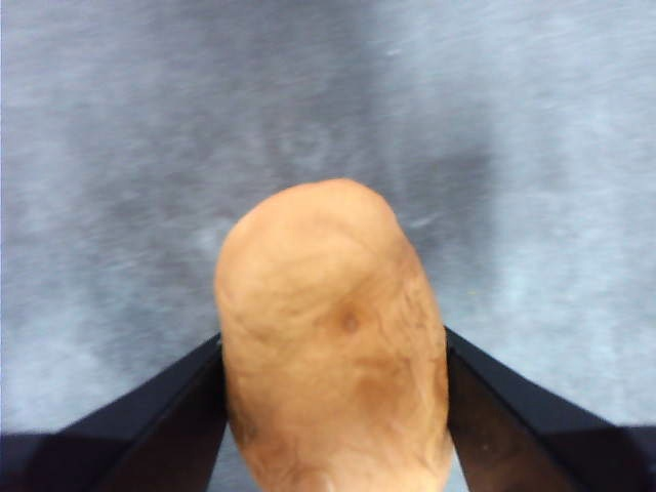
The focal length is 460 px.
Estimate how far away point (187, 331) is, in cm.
15.5
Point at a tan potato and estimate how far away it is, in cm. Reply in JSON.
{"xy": [335, 345], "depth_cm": 9.5}
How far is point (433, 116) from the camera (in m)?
0.162
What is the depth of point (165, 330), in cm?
15.5
